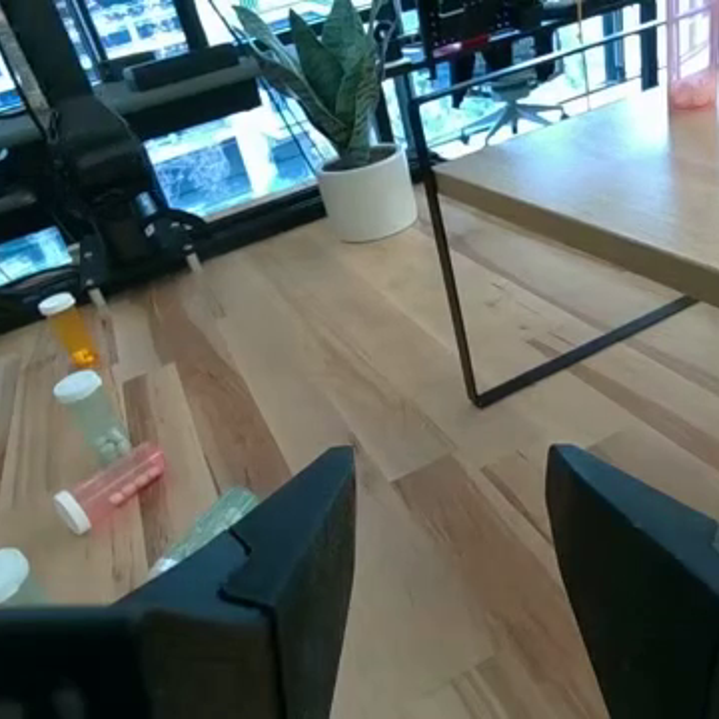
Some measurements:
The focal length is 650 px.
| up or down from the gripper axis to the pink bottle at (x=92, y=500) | down |
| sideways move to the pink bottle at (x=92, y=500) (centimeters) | 18.9 left |
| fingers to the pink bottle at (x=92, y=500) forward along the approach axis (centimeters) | 22.3 |
